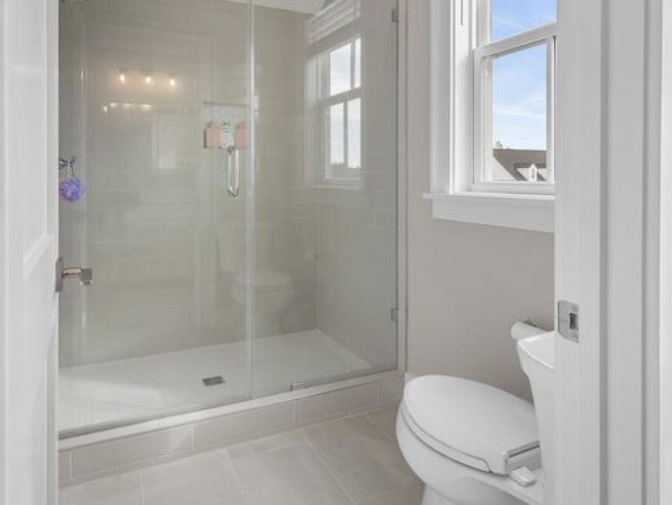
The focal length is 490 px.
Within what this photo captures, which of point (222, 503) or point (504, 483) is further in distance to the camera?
point (222, 503)

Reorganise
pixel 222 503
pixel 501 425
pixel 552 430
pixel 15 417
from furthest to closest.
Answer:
1. pixel 222 503
2. pixel 501 425
3. pixel 552 430
4. pixel 15 417

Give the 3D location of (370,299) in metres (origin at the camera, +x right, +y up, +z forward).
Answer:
(0.18, -0.25, 2.58)

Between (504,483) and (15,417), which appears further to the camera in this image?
(504,483)

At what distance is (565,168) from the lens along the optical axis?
701 mm

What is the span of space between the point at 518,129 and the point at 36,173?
63.0 inches

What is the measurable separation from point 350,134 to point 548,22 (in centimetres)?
112

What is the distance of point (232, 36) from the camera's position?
2.49m

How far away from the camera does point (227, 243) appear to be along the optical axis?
2583 mm

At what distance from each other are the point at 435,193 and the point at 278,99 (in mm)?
1038

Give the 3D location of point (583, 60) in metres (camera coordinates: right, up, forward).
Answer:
(0.33, 0.26, 0.65)

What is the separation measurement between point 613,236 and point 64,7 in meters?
2.45

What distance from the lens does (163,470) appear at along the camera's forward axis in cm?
183

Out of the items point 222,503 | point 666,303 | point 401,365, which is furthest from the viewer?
point 401,365

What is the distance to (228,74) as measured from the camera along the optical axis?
2.51 m

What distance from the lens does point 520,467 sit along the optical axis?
3.71 feet

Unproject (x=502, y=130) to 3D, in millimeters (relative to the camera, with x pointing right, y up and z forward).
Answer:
(643, 471, 1880)

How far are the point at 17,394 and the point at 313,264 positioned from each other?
2232mm

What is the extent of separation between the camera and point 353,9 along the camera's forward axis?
2.49m

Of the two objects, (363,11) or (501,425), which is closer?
(501,425)

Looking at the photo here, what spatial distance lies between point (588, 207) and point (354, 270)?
2001 mm

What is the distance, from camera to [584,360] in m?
0.67

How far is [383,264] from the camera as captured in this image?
2.51 metres
